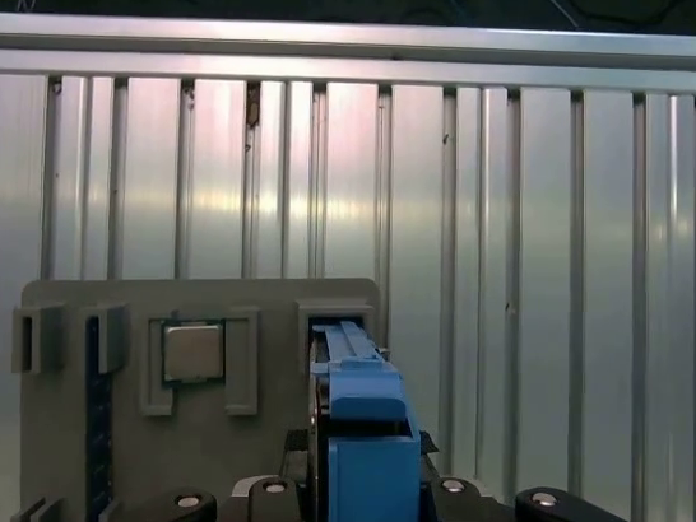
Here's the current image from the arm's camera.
> Depth of the processor chip from the viewer?
1) 28 cm
2) 18 cm
1
> How wide is the processor chip from the gripper's point of view? (in centimetres) A rough figure will do.
3 cm
> Distance from the holder seen at column 70, row 456 to the processor chip seen at column 193, row 353?
1) 9 cm
2) 48 cm
3) 16 cm
4) 28 cm
1
> Give me the depth of the holder.
1) 59 cm
2) 29 cm
2
